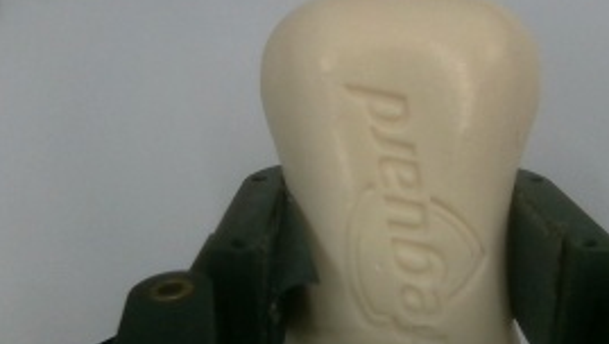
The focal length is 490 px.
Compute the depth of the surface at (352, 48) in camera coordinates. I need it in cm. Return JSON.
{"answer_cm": 7.6}

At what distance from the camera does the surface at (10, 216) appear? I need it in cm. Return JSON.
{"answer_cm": 18.6}

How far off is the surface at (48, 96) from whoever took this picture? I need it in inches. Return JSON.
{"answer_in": 8.0}

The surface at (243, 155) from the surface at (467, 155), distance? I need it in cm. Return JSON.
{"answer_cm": 11.8}

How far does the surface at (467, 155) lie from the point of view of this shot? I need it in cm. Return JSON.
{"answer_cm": 7.5}

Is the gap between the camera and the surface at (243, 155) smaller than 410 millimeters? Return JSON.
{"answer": true}

